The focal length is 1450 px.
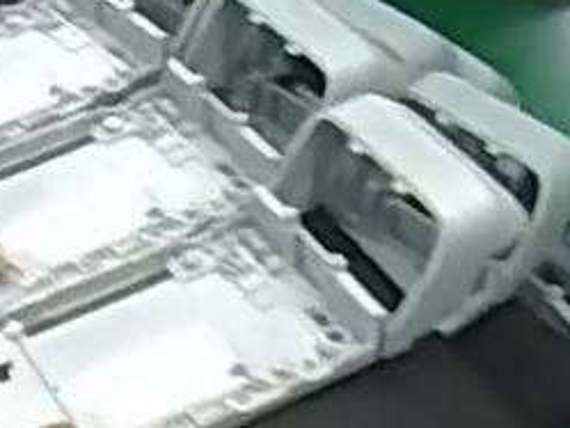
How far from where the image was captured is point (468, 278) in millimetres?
496

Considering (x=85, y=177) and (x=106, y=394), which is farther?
(x=85, y=177)

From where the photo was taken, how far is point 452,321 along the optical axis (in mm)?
528

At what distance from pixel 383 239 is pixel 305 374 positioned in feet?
0.37

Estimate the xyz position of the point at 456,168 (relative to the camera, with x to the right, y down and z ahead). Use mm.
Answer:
(57, -15, 495)

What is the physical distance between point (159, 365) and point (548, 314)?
0.16 meters

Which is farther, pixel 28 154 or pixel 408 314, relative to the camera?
pixel 28 154

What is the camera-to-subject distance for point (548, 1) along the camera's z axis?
0.92 m

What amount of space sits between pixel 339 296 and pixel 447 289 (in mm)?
37

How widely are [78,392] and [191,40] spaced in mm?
181

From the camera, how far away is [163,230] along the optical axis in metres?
0.53

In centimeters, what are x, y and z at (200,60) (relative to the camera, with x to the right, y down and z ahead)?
(-3.5, -6.3, 59.6)

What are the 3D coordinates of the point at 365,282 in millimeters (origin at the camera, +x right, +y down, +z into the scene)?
(27, 23, 500)

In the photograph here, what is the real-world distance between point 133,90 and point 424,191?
160 mm

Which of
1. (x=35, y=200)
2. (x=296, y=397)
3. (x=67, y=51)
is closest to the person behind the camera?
(x=296, y=397)

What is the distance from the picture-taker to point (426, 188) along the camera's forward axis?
0.49 metres

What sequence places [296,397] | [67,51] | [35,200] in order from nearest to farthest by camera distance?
[296,397], [35,200], [67,51]

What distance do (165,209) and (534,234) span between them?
0.14 m

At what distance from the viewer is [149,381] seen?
1.575ft

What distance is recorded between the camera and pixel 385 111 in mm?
523

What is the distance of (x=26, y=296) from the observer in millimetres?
505

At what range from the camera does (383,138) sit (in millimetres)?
506

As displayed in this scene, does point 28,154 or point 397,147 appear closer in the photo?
point 397,147
